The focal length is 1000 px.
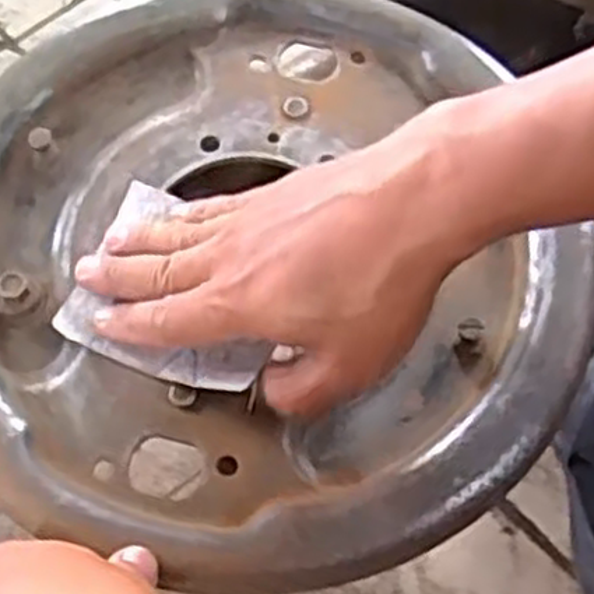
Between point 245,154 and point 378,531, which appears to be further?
point 245,154

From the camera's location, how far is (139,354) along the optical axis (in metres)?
0.423

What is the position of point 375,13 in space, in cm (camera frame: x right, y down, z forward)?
(3.9, -14.2, 50.3)

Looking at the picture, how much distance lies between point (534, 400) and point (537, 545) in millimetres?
356

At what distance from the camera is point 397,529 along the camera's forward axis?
0.384 m

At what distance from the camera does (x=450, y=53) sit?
487 millimetres

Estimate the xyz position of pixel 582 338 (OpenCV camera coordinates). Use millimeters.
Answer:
(116, 17, 416)

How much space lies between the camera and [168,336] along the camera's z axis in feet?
1.304

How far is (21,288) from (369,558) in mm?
184

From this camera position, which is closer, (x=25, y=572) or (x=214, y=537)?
(x=25, y=572)

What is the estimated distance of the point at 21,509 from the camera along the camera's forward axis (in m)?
0.384

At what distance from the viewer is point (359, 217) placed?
13.54 inches

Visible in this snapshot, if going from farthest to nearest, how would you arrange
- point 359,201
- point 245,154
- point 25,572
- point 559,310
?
point 245,154 > point 559,310 > point 359,201 > point 25,572

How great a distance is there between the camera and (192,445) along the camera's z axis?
41.0cm

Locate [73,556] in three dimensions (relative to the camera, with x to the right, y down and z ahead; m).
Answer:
(-0.066, 0.077, 0.295)

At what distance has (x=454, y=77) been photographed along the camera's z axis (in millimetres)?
484

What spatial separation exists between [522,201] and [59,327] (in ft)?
0.668

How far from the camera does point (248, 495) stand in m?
0.401

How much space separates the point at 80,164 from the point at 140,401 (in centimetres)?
12.7

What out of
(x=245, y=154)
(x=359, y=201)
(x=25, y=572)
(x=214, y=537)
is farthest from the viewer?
(x=245, y=154)

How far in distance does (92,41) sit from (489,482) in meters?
0.281

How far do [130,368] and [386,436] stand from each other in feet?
0.364

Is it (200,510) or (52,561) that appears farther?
(200,510)
